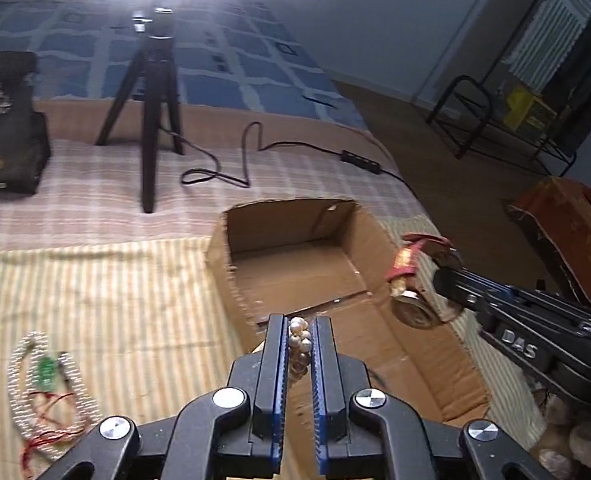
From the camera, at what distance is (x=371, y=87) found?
192.5cm

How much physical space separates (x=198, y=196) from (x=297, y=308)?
0.552 feet

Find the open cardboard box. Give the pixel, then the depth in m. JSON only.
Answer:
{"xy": [332, 221], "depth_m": 0.397}

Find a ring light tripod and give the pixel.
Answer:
(149, 119)

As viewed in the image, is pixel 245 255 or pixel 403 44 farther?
pixel 403 44

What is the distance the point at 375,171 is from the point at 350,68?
4.785 feet

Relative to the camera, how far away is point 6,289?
23.4 cm

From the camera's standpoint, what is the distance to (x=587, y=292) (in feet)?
3.958

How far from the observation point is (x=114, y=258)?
0.299m

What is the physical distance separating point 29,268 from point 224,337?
7.27 inches

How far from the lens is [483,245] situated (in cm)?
127.4

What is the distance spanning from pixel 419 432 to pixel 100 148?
0.440m

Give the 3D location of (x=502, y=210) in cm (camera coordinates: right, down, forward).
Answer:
(100.4, -14.2, 156.8)

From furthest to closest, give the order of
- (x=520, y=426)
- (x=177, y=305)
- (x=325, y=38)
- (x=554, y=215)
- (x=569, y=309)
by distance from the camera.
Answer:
(x=325, y=38) > (x=554, y=215) > (x=520, y=426) > (x=177, y=305) > (x=569, y=309)

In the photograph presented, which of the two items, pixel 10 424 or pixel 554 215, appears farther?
pixel 554 215

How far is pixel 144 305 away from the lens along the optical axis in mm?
285

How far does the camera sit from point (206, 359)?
0.908 ft

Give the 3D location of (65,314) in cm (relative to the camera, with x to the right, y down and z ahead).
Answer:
(-18.4, 6.1, 24.8)

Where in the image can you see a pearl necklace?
(297, 335)

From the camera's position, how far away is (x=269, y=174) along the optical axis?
470 mm
